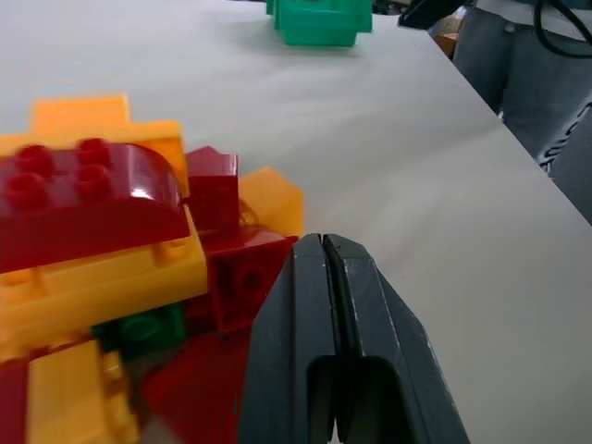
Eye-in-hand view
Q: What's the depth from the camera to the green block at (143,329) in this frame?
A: approx. 12.4 centimetres
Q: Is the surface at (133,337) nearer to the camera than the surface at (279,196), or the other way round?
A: the surface at (133,337)
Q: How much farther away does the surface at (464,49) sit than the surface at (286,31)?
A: approx. 47.9 centimetres
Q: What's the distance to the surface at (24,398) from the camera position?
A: approx. 10.4 centimetres
